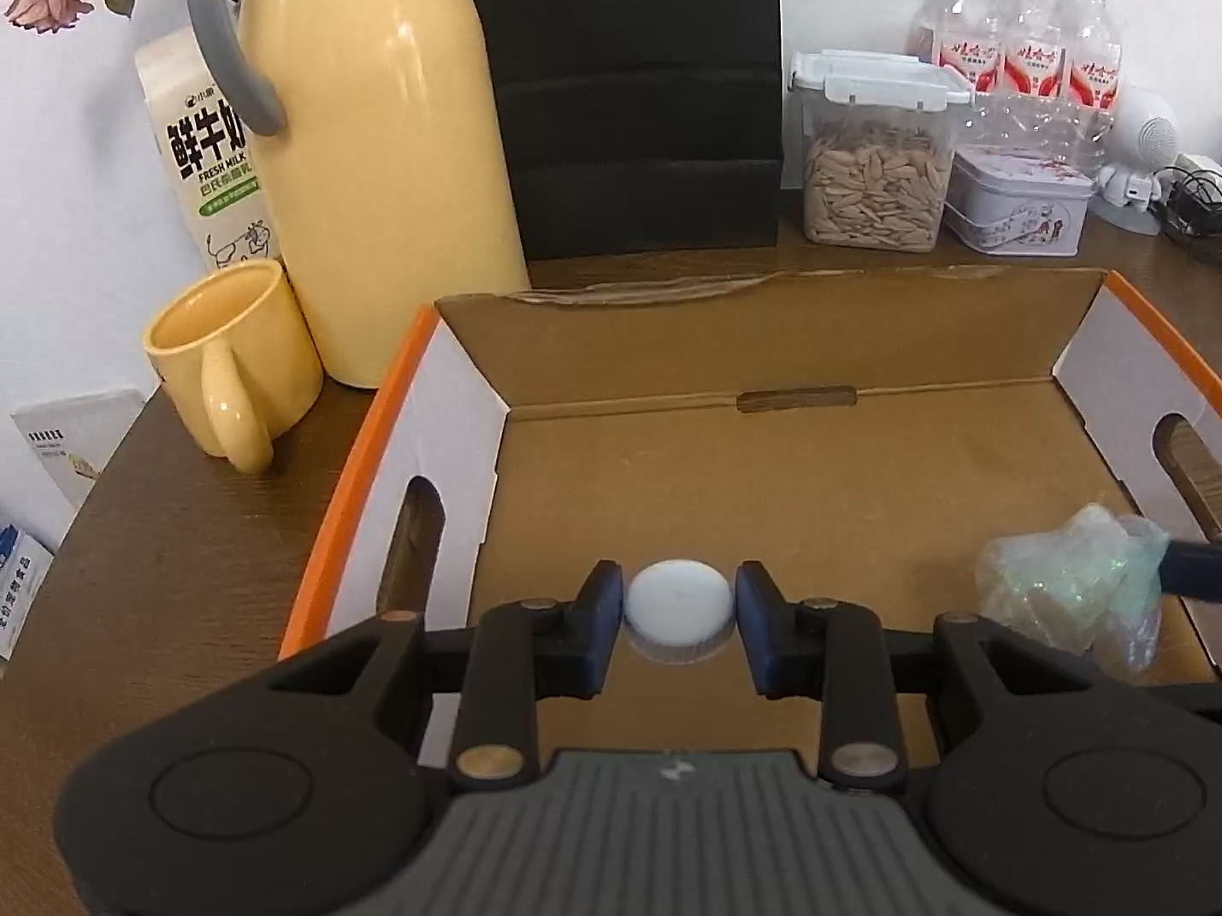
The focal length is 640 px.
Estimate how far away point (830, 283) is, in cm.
26.6
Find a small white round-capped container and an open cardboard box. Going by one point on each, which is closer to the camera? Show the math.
Small white round-capped container: at (681, 599), depth ≈ 13.5 cm
Open cardboard box: at (854, 463), depth ≈ 27.2 cm
Comparison: 13.5 < 27.2
Answer: small white round-capped container
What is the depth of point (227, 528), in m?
0.258
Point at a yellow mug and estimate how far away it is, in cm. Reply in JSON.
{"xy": [229, 361], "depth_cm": 25.0}
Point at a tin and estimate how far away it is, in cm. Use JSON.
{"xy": [1017, 205], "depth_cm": 39.4}
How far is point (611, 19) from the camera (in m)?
0.338
